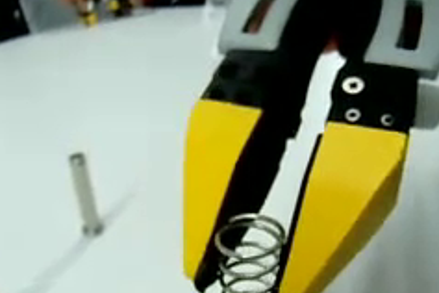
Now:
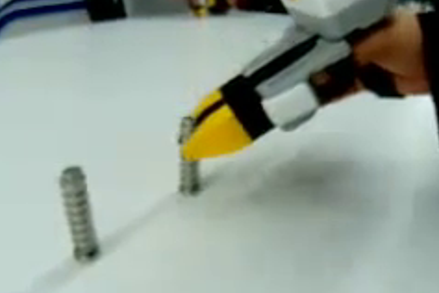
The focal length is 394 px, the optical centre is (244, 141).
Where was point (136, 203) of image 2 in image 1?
[40, 254]
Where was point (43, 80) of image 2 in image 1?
out of view
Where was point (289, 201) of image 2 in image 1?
hidden
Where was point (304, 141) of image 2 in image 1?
hidden
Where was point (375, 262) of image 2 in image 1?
hidden
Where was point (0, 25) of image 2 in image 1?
out of view
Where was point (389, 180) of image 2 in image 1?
hidden
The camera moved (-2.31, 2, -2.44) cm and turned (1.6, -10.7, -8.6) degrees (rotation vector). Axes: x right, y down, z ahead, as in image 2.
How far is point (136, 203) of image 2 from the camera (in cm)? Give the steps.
Match in image 1: (40, 254)
Lens distortion: too large to triangulate
Estimated depth ≈ 27.5 cm
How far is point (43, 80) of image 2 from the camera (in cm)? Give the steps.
Match in image 1: out of view, so can't triangulate
Estimated depth ≈ 55.4 cm
